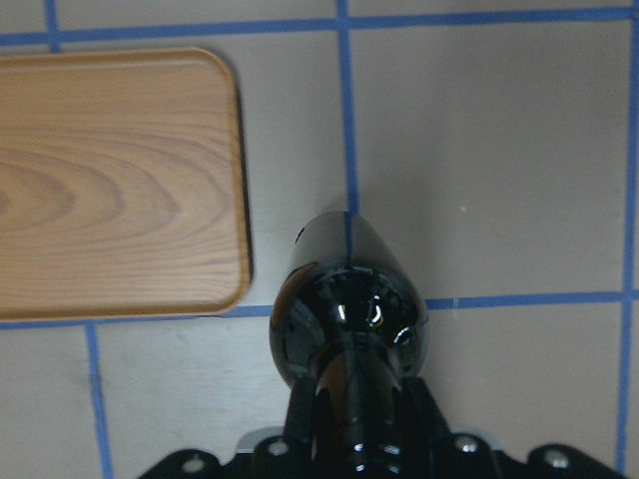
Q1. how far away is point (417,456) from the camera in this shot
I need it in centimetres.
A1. Point (417,456) sits about 12.6 centimetres away.

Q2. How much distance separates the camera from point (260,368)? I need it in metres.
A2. Point (260,368) sits about 0.422 metres away.

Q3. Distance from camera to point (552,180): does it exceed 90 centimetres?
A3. No.

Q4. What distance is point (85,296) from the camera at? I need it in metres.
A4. I'd estimate 0.412 metres.

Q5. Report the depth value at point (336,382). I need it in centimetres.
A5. That's 15.5 centimetres.

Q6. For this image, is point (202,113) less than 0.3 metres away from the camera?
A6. No.

